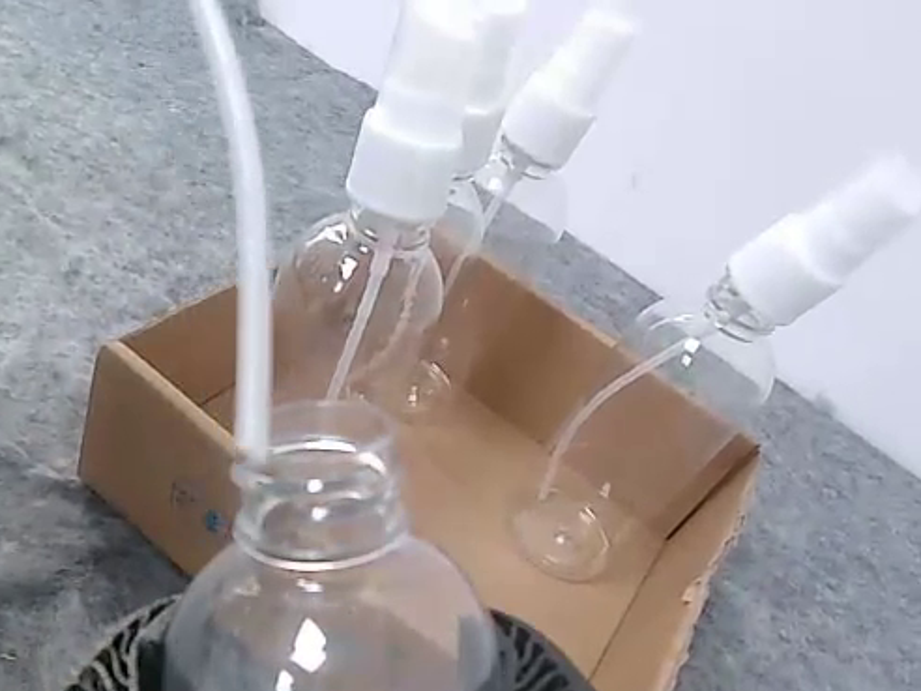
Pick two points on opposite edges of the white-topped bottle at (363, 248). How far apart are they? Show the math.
Physical size ~ 7.7 cm
Edges: (344, 393), (390, 59)
Size in the image = sqrt((390 - 344)**2 + (393 - 59)**2) = 337 px
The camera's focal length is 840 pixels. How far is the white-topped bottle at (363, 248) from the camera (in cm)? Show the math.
Depth = focal length * physical size / size in the image = 840 * 7.7 / 337 = 19.2 cm
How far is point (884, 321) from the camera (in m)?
0.406
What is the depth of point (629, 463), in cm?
26.5
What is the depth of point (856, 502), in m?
0.384
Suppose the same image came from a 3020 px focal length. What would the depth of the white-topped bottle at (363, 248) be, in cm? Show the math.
Depth = focal length * physical size / size in the image = 3020 * 7.7 / 337 = 69.0 cm
